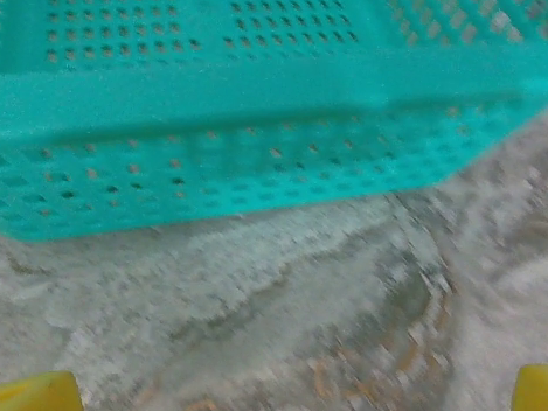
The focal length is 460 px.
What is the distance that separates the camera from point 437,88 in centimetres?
9.5

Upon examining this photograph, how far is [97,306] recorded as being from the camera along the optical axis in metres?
0.169

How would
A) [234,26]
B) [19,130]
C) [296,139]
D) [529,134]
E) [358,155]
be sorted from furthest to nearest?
[234,26] → [529,134] → [358,155] → [296,139] → [19,130]

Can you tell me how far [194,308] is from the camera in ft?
0.561

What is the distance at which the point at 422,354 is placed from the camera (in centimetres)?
16.8

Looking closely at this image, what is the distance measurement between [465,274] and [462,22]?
0.112 metres

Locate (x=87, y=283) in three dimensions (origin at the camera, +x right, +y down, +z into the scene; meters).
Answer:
(-0.070, 0.029, 0.173)

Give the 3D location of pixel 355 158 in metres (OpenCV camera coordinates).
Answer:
(0.027, -0.016, 0.152)

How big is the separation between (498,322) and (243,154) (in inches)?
4.90

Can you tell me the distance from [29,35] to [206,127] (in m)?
0.202

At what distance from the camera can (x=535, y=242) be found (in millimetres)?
199

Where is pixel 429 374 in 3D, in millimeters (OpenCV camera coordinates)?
(57, 62, 164)

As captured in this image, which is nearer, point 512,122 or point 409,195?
point 512,122

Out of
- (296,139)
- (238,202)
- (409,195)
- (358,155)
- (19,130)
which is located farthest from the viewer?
(409,195)

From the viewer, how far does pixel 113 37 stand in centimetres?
24.4

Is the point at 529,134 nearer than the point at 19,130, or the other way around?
the point at 19,130

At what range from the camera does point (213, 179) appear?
0.146 metres

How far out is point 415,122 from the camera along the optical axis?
0.131 metres

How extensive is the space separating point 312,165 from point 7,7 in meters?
0.193

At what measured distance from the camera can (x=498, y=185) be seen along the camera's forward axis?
0.216 m

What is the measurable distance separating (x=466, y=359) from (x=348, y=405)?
0.050 metres

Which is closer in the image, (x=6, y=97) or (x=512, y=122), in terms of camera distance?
(x=6, y=97)
